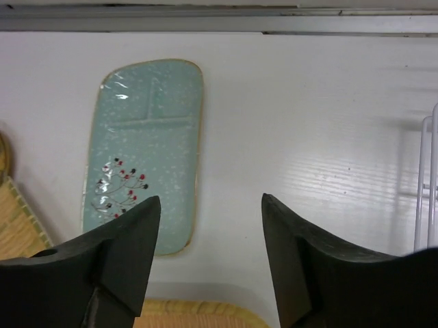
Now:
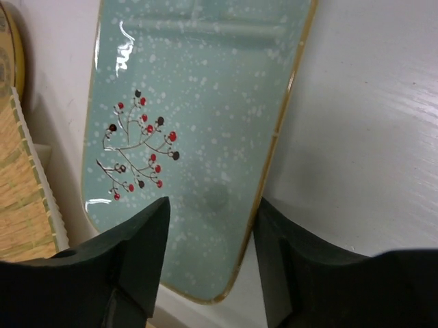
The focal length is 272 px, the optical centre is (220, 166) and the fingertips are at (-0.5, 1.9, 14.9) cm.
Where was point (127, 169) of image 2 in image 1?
[112, 205]
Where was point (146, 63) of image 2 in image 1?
[121, 143]
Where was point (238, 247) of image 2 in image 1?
[191, 212]
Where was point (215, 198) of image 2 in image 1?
[173, 200]
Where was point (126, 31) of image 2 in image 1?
[109, 128]
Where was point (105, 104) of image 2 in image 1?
[96, 168]
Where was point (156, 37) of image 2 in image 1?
[126, 129]
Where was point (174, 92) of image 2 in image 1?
[140, 154]
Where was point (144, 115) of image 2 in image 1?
[122, 170]
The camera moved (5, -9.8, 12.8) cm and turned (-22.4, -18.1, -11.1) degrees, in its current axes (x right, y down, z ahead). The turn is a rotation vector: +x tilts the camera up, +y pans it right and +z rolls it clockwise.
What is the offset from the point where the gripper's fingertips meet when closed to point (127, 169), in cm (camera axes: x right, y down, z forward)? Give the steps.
Same point in image 1: (112, 205)
Lens distortion: small
Without the rotation = (112, 205) rotated by (22.4, 18.1, 11.1) degrees = (207, 85)
Disparity in y = 85 - 169 = -84 px
Pixels from centre = 85 - 166 = -81 px
Depth = (focal length × move down - pixels from centre × move ahead) / disparity = (272 × (-9.8) - (-81) × 12.8) / (-84) = (-2665.6 - (-1036.8)) / (-84) = -1628.8 / (-84) = 19.4 cm
Right of the camera = (x - centre x) × depth / focal length = (127 - 220) × 19.4 / 272 = -6.6 cm
Down from the camera = (y - centre y) × depth / focal length = (169 - 166) × 19.4 / 272 = 0.2 cm
Offset = (right, down, depth) - fingertips = (-6.6, 0.2, 19.4) - (-0.5, 1.9, 14.9) = (-6.1, -1.7, 4.5) cm
Would closing now pinch that exact spot? no
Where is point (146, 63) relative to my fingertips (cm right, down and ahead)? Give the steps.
Same point in image 1: (121, 143)
Lens distortion: small
Without the rotation = (121, 143) rotated by (22.4, 18.1, 11.1) degrees = (223, 19)
Disparity in x = 223 - 146 = 77 px
Pixels from centre = 223 - 220 = 3 px
Depth = (focal length × move right - pixels from centre × move ahead) / disparity = (272 × 5 - 3 × 12.8) / 77 = (1360 - 38.4) / 77 = 1321.6 / 77 = 17.2 cm
Right of the camera = (x - centre x) × depth / focal length = (146 - 220) × 17.2 / 272 = -4.7 cm
Down from the camera = (y - centre y) × depth / focal length = (63 - 166) × 17.2 / 272 = -6.5 cm
Offset = (right, down, depth) - fingertips = (-4.7, -6.5, 17.2) - (-0.5, 1.9, 14.9) = (-4.2, -8.4, 2.3) cm
Would closing now pinch that exact spot? no
